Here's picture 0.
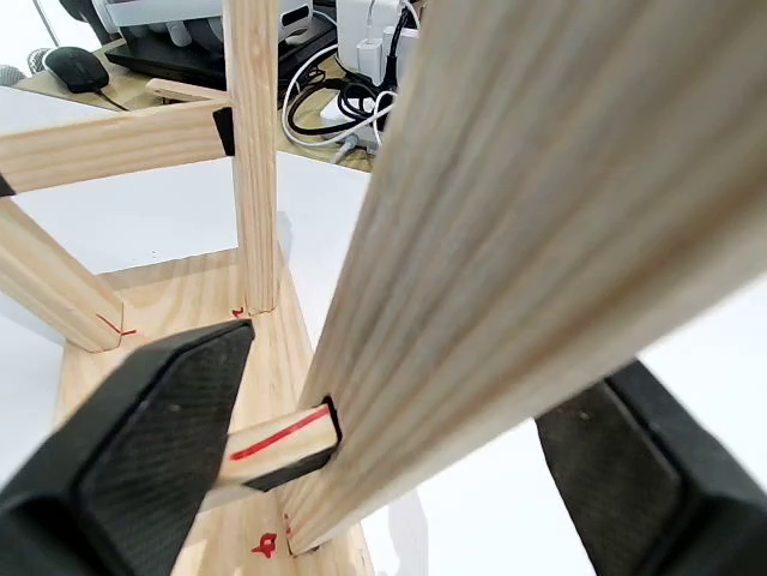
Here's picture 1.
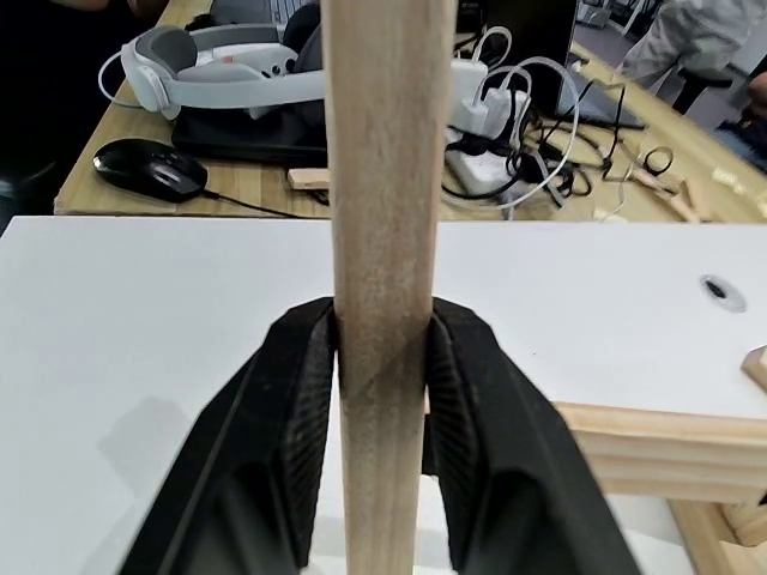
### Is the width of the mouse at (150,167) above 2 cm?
Yep.

